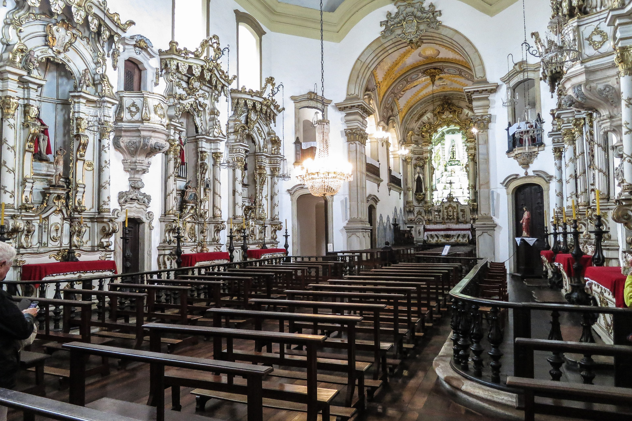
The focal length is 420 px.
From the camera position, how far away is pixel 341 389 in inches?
134

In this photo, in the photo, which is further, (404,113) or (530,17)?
(404,113)

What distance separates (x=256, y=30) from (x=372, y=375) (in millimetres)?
14430

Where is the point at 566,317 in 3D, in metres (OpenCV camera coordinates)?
(3.81, 1.63, 6.45)

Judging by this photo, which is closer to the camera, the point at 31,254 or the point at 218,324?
the point at 218,324

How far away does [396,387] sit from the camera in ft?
12.4

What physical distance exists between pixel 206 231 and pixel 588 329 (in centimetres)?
1003

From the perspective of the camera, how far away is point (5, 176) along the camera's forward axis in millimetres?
7023

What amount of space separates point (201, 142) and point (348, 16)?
347 inches

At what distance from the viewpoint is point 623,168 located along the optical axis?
18.3ft

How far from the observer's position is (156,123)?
9500 millimetres

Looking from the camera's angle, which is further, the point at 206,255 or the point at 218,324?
the point at 206,255

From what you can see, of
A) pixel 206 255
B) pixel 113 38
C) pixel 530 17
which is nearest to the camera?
pixel 113 38

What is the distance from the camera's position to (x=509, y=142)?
1442cm

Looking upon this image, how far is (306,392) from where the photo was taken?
279cm

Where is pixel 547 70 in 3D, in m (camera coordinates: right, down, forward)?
(3.88, -2.34, 7.11)

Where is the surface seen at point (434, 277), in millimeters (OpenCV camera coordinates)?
(1875, 1062, 6734)

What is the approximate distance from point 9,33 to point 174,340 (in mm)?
6148

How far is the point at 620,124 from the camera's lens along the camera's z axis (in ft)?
20.5

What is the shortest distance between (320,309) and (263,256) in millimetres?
7374

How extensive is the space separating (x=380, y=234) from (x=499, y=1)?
10.4 metres

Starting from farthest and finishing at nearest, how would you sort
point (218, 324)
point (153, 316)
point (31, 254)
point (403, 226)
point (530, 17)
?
1. point (403, 226)
2. point (530, 17)
3. point (31, 254)
4. point (153, 316)
5. point (218, 324)

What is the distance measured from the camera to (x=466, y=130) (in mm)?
25578
